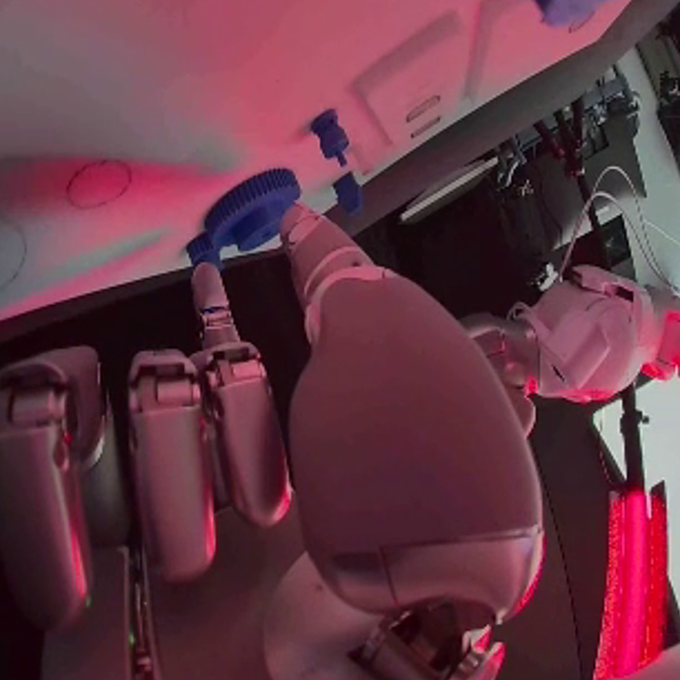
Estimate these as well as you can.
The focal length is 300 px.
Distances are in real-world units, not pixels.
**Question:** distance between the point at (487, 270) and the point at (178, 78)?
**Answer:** 263.8 cm

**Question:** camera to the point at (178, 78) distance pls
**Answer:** 5.9 cm

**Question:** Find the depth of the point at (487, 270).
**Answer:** 233.4 cm

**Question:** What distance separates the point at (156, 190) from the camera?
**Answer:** 10.0 cm

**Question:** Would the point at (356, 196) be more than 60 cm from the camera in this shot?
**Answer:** No

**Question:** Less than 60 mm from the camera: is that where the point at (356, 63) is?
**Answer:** No

